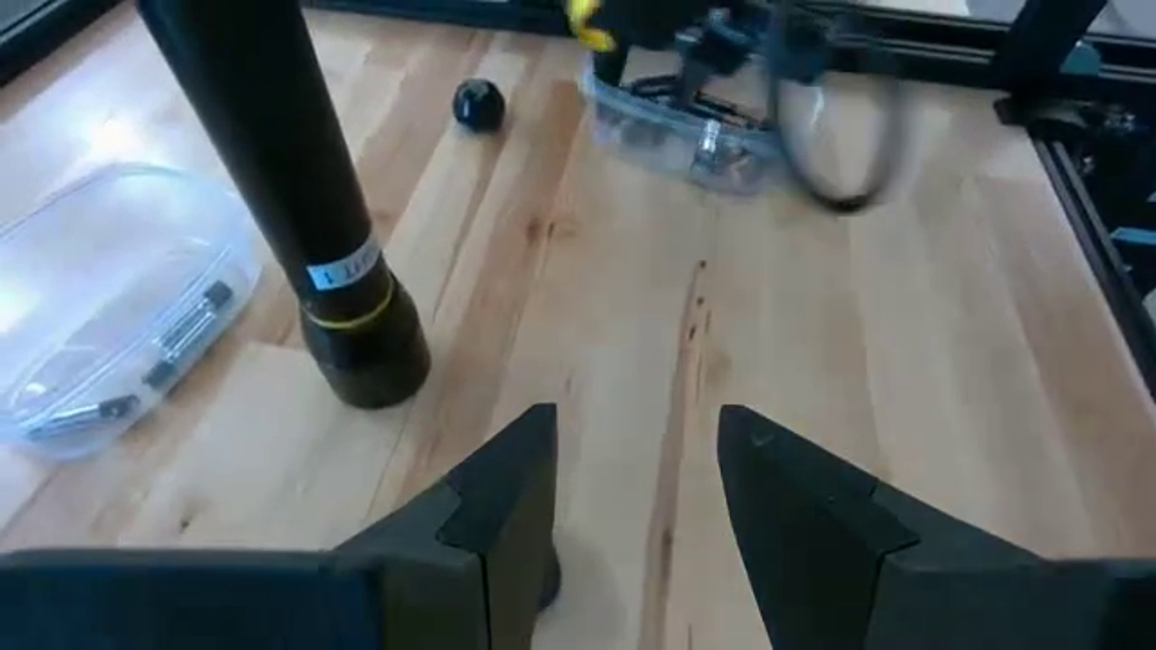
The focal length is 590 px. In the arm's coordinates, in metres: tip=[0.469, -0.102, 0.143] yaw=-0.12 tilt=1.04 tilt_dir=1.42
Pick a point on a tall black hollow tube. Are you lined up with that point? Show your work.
Tall black hollow tube: at (235, 44)
Spot straight below the gripper: (593, 619)
Offset right in the image: about -0.096 m
Offset up in the image: about 0.087 m
Image right, in the arm's axes = (cos(yaw), sin(yaw)) = (cos(-0.12), sin(-0.12)) = (0.993, -0.120)
Image up, in the arm's axes = (-sin(yaw), cos(yaw)) = (0.120, 0.993)
Move = offset right * image right + offset up * image up = -0.096 * (0.993, -0.120) + 0.087 * (0.120, 0.993) = (-0.085, 0.098) m
Target = tip + move = (0.469, -0.102) + (-0.085, 0.098) = (0.384, -0.004) m
Length of the move = sqrt((-0.085)^2 + 0.098^2) = 0.130 m
Lined up (within 0.02 m)? 0.130 >= 0.02, so no
